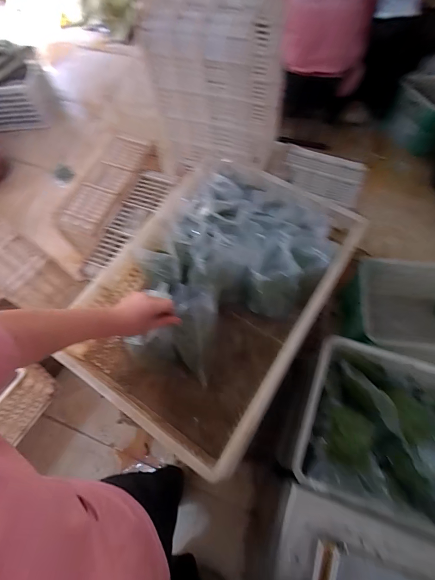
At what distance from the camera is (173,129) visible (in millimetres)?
943

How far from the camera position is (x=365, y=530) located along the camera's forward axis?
50.9 cm

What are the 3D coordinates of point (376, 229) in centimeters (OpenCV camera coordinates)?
(83.3, -31.8, 163.7)

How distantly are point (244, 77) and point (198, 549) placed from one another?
5.003 ft

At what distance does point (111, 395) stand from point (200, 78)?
0.78 m

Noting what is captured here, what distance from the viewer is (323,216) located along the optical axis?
0.78 metres

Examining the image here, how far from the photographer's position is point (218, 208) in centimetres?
77.4

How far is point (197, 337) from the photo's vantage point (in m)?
0.68

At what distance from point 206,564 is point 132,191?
4.472 ft

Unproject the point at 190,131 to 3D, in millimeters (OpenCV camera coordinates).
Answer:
(-82, -470, 930)

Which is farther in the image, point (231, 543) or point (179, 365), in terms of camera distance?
point (231, 543)

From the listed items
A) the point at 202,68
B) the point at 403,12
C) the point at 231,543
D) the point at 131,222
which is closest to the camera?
the point at 202,68

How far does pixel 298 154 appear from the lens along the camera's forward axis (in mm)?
1265

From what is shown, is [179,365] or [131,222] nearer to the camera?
[179,365]

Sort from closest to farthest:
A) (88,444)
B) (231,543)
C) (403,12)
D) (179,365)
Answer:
(179,365) < (231,543) < (88,444) < (403,12)

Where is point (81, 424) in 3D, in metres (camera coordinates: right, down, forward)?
(-0.609, 0.600, 1.398)

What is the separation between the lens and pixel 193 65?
0.78 m

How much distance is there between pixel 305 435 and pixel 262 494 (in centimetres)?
62.2

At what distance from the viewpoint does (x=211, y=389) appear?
76.4 cm

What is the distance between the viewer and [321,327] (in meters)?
1.19

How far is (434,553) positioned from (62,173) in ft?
8.84

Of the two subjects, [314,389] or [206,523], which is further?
[206,523]

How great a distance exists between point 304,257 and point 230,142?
0.45 meters
